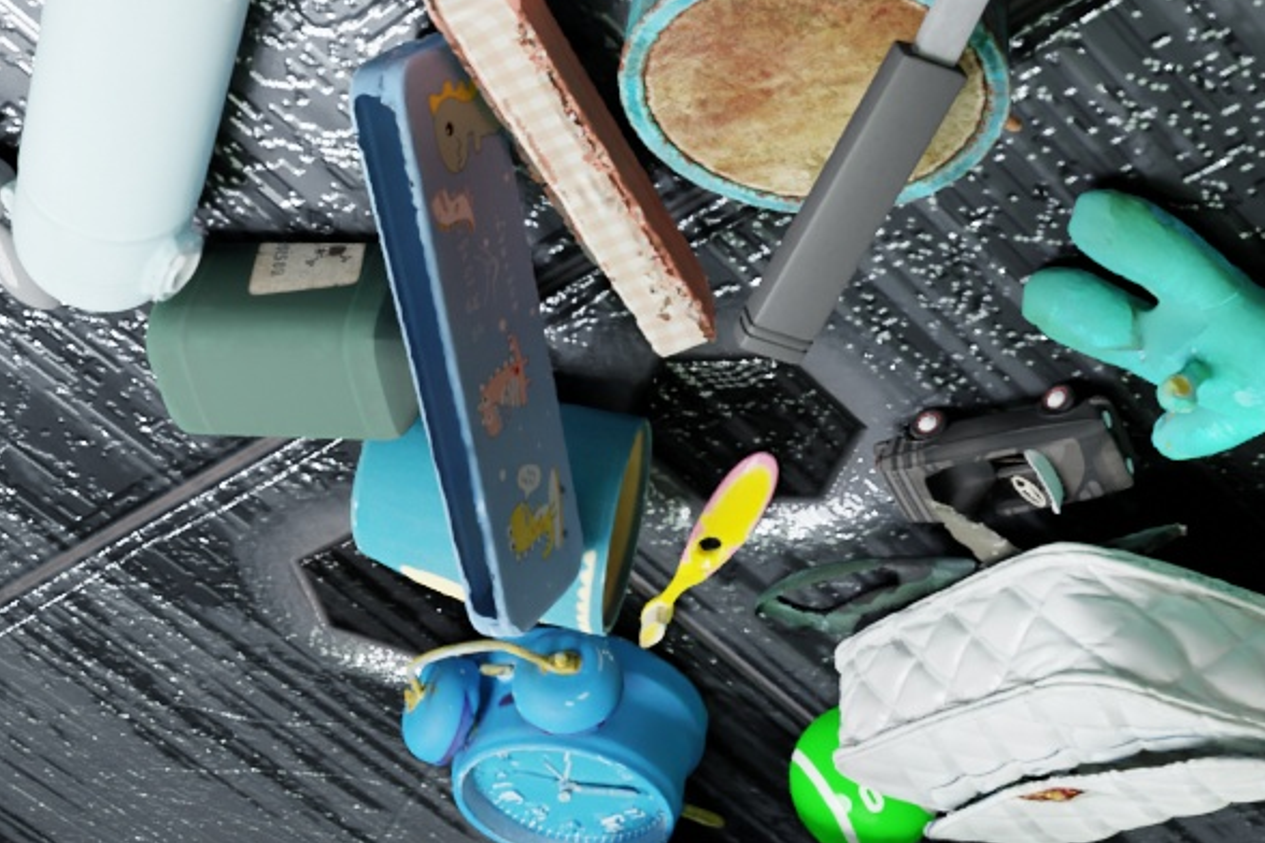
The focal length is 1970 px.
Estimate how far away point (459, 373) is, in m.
0.654
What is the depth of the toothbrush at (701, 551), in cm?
81.8
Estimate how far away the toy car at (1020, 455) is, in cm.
73.4
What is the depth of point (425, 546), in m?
0.741
